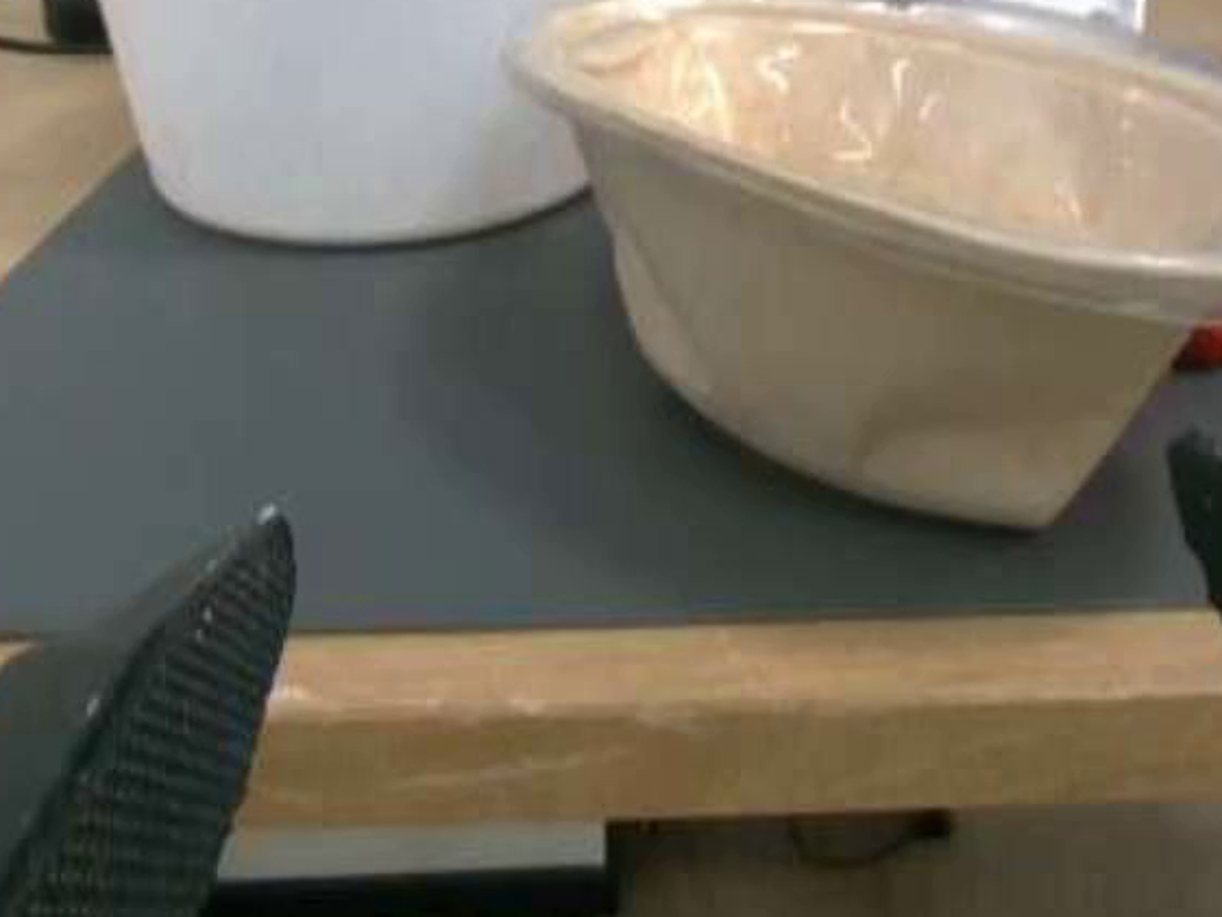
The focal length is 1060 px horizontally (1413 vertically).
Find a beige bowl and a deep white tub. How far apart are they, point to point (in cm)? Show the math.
Beige bowl: at (942, 242), depth ≈ 18.2 cm
Deep white tub: at (343, 14), depth ≈ 32.4 cm
Difference in the image plane ≈ 15.8 cm
Depth difference = 32.4 − 18.2 = 14.2 cm
Straight-line distance = √(difference in the image plane² + depth difference²) = √(15.8² + 14.2²) = 21.2 cm
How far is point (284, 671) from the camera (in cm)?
20.7
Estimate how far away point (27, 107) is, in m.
0.507
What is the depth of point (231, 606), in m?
0.101
